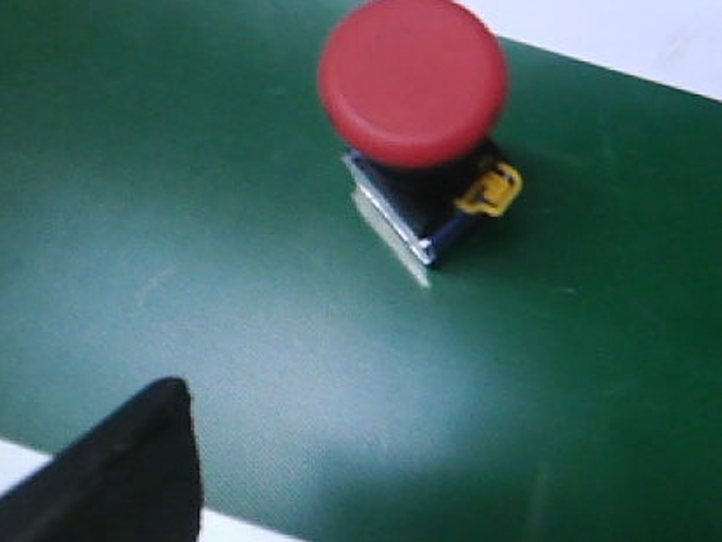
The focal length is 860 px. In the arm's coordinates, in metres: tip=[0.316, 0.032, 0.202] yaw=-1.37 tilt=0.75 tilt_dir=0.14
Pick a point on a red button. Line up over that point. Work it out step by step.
Red button: pixel (413, 84)
Going straight down, the gripper lands at: (464, 493)
Offset right in the picture ≈ -0.012 m
Offset up in the picture ≈ 0.068 m
Picture right, in the arm's axes = (cos(yaw), sin(yaw)) = (cos(-1.37), sin(-1.37)) = (0.199, -0.980)
Picture up, in the arm's axes = (-sin(yaw), cos(yaw)) = (0.980, 0.199)
Move = offset right × picture right + offset up × picture up = -0.012 × (0.199, -0.980) + 0.068 × (0.980, 0.199) = (0.064, 0.025) m
New position = tip + move = (0.316, 0.032) + (0.064, 0.025) = (0.380, 0.057) m
Distance to move = √(0.064² + 0.025²) = 0.069 m
Lined up before moving (within 0.02 m)? 0.069 ≥ 0.02, so no
